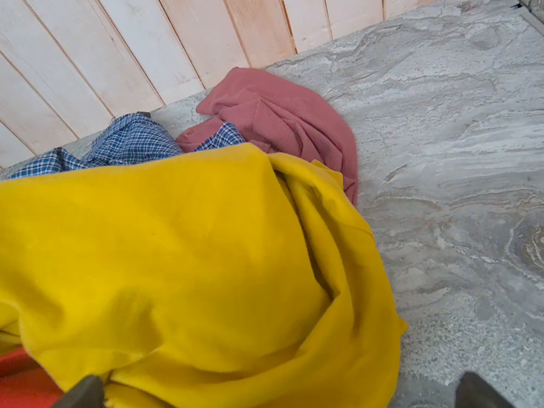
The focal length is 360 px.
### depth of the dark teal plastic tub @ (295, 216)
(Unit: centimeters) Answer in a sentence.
I don't see the dark teal plastic tub anywhere in the frame.

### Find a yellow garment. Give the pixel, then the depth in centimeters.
(145, 274), 15.5 cm

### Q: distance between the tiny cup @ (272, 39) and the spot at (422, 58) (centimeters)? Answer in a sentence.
I can't answer that: there isn't a tiny cup in the photo.

